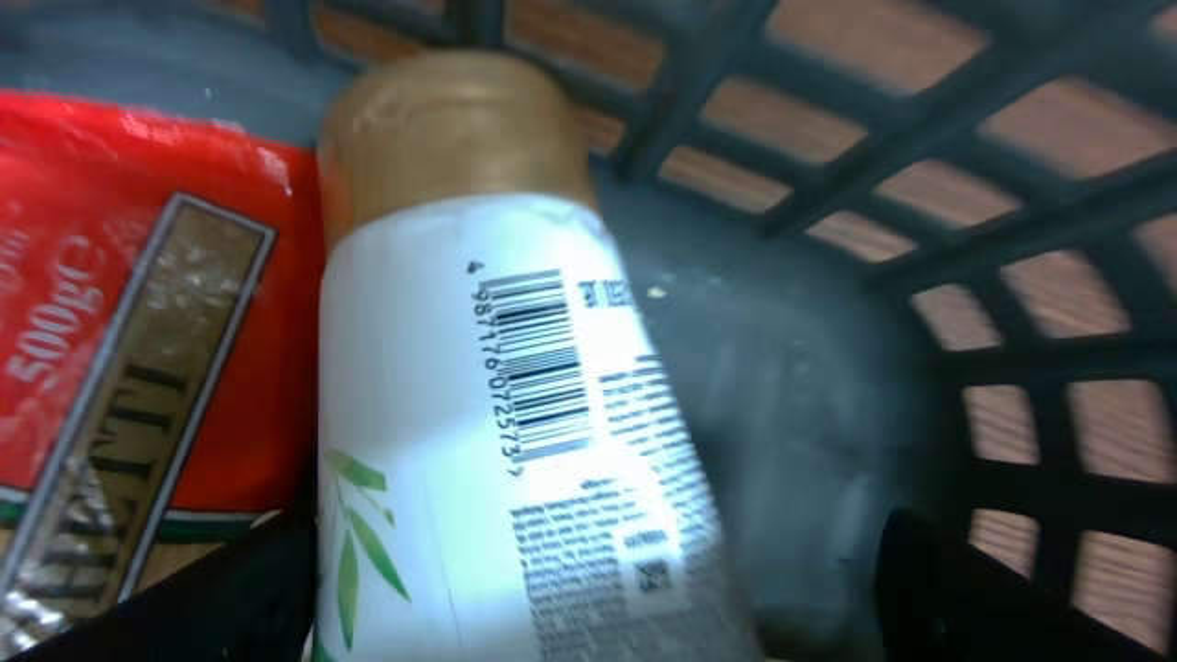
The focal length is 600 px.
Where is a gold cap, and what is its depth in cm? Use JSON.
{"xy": [447, 127], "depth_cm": 8.8}
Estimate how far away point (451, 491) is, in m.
0.073
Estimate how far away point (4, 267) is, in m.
0.090
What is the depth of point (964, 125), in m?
0.084
